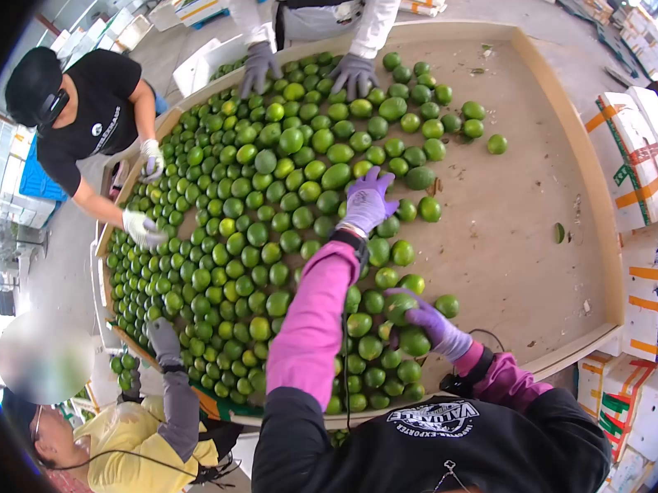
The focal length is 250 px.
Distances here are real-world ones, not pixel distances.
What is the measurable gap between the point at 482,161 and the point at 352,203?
0.363m

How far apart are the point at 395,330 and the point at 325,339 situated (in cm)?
12.4

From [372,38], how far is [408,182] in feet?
1.341

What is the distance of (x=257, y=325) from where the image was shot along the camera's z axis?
0.572m

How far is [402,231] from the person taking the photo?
55.5cm

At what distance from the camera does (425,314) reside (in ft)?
1.112

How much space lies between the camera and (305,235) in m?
0.600

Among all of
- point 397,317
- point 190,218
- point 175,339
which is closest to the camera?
point 397,317

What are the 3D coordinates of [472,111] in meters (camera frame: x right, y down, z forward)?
(0.350, -0.336, 0.490)

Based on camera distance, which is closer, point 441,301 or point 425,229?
point 441,301

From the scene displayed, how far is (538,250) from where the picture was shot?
471mm

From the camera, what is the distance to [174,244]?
0.676 metres

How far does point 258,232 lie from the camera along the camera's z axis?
591 millimetres

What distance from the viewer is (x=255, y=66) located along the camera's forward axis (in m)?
0.547

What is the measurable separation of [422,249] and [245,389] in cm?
57.9

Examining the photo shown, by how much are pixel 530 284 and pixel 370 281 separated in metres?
0.406

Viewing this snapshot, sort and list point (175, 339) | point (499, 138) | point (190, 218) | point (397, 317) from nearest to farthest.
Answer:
point (397, 317), point (499, 138), point (175, 339), point (190, 218)

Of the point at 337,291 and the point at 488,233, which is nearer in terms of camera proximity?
the point at 337,291

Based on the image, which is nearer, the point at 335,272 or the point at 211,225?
the point at 335,272

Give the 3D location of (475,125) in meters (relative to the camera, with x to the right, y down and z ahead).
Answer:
(0.352, -0.297, 0.493)

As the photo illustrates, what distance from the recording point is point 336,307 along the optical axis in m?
0.382

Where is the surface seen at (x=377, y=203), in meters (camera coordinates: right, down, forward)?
(0.088, -0.079, 0.453)

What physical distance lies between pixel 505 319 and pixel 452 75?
690 millimetres
